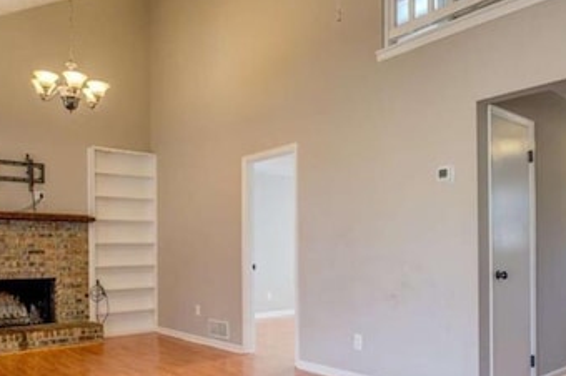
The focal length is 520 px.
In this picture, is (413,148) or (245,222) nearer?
(413,148)

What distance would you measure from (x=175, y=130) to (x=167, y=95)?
0.53 meters

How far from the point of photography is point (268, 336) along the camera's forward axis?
21.5 feet

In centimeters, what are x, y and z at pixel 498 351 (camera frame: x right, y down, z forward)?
(157, 119, 365)

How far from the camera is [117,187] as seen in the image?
23.0 feet

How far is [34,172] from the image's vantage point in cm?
632

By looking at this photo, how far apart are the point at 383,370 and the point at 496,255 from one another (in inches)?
49.5

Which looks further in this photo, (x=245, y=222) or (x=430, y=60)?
(x=245, y=222)

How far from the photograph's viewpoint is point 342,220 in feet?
14.7

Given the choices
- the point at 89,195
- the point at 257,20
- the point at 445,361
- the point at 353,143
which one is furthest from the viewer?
the point at 89,195

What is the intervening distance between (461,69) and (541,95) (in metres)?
1.18

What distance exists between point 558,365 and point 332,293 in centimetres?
203

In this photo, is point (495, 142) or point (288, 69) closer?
point (495, 142)

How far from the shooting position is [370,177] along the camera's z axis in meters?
4.27

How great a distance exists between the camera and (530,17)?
10.9 feet

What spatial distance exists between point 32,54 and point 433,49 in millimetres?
4879

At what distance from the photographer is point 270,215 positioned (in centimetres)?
910

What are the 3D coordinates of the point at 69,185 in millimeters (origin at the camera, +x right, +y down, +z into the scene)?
(-2656, -17, 6552)

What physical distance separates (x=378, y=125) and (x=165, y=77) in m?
3.79

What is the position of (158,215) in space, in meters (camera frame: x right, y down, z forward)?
(-1.67, 0.38, 7.06)

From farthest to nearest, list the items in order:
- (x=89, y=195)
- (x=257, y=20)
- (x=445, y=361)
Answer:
(x=89, y=195) → (x=257, y=20) → (x=445, y=361)

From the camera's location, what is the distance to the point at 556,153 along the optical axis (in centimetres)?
462

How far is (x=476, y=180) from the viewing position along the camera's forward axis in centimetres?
353
